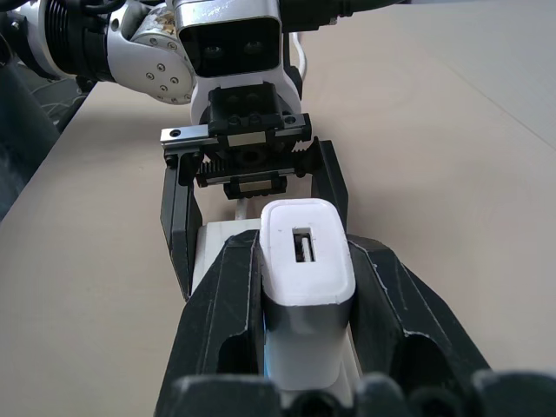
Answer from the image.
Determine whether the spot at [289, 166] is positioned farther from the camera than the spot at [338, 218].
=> yes
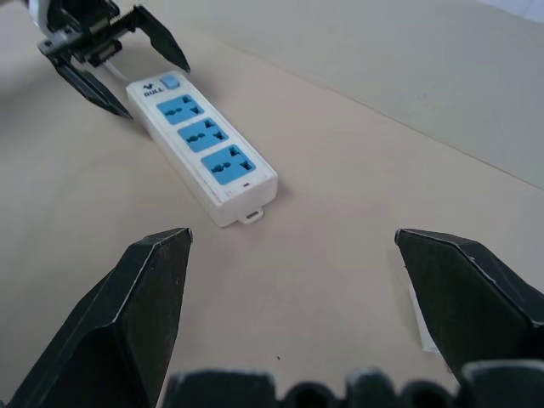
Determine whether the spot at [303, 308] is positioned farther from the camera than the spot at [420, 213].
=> no
